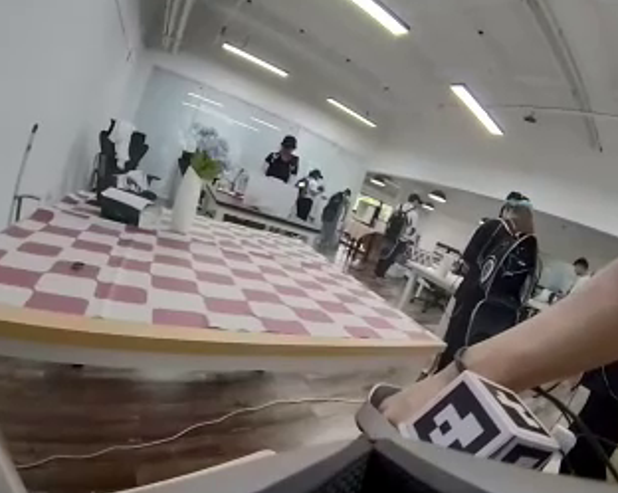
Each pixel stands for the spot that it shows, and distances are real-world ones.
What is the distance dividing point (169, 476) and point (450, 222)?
5263 millimetres

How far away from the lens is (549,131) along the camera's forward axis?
11.849 ft

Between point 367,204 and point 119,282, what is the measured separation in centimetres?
537.8

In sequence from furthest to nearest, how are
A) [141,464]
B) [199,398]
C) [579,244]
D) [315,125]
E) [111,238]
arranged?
[315,125] → [579,244] → [199,398] → [141,464] → [111,238]

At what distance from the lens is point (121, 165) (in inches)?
117.89

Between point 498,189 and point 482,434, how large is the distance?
511.6 cm

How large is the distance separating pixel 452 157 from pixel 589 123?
2307 mm

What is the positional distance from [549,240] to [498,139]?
6.082ft

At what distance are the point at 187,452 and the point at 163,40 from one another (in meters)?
5.615

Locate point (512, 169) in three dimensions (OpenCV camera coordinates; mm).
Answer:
(3135, -1324, 4059)

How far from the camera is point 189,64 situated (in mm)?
4712

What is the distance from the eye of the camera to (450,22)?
2.829 meters

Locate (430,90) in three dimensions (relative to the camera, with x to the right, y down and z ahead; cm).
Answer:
(191.5, -265.2, 448.9)

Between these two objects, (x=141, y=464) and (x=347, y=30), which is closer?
(x=141, y=464)

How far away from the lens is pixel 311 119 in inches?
218.88

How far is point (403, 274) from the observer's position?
4.831m

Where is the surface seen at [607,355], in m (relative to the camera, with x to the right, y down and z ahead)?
(0.265, 0.090, 0.176)

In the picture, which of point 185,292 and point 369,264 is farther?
point 369,264

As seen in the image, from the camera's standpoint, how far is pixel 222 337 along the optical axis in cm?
41.7

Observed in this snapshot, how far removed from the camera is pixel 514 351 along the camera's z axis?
20.2cm

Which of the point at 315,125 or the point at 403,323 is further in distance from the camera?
the point at 315,125

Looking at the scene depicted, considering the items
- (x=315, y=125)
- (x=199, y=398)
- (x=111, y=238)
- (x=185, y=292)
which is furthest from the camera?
(x=315, y=125)

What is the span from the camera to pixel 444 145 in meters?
5.020
